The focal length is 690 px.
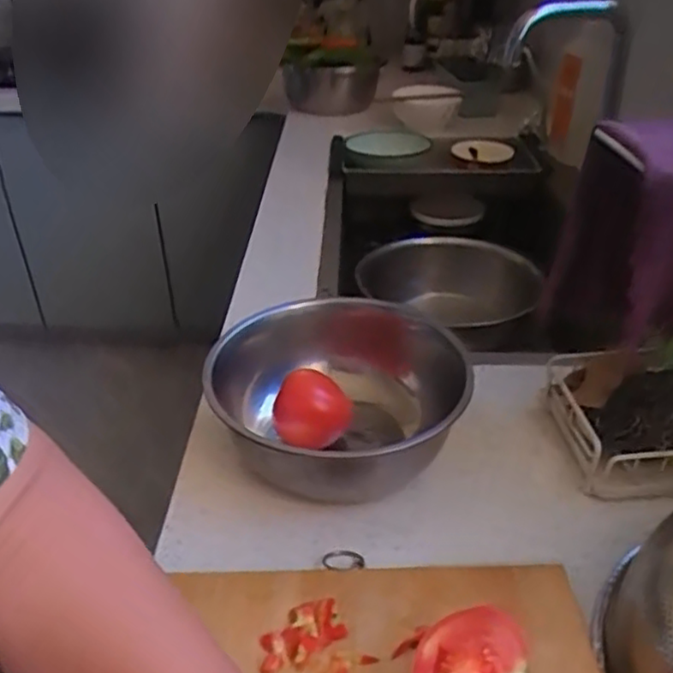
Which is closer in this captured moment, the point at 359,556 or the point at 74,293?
the point at 359,556

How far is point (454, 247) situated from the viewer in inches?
44.69

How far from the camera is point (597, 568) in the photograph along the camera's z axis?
49.9 centimetres

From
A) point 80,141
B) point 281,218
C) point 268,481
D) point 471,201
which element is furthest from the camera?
point 80,141

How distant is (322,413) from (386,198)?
727mm

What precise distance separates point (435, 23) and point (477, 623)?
172.5 centimetres

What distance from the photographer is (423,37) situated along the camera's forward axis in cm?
184.4

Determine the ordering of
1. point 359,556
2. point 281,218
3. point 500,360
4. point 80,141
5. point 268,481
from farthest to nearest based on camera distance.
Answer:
point 80,141 > point 281,218 > point 500,360 > point 268,481 > point 359,556

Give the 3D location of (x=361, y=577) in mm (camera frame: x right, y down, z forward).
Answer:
(17, 166, 475)

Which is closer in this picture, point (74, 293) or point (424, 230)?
point (424, 230)

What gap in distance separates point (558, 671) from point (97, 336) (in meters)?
1.899

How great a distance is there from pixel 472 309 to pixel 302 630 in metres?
0.780

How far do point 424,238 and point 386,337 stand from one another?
1.848ft

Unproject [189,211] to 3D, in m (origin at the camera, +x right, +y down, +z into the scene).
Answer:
(-0.418, -0.357, 1.957)

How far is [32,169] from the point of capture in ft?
6.644

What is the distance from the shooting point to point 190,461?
59.0 centimetres

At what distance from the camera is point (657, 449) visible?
52.2 centimetres

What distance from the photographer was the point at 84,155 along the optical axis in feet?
6.572

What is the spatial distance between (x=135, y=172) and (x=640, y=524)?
1.781 meters

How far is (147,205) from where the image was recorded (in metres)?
2.008

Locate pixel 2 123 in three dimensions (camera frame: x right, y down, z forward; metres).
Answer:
(-0.968, -0.616, 1.990)

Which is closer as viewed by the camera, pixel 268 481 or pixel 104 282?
pixel 268 481

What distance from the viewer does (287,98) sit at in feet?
4.775
